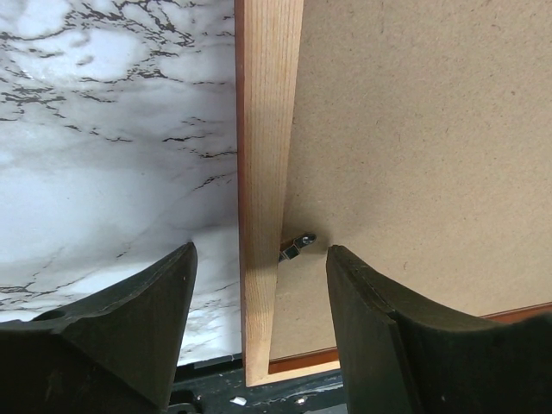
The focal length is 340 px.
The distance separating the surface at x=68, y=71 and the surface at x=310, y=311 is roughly 15 cm.
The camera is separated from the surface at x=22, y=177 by 11 cm.
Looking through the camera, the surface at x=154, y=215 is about 13 cm away.
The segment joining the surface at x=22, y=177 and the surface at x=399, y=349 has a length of 12 cm.
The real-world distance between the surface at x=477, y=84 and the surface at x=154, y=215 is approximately 13 cm.
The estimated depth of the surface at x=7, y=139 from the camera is 10 cm.
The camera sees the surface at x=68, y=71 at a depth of 9 cm.
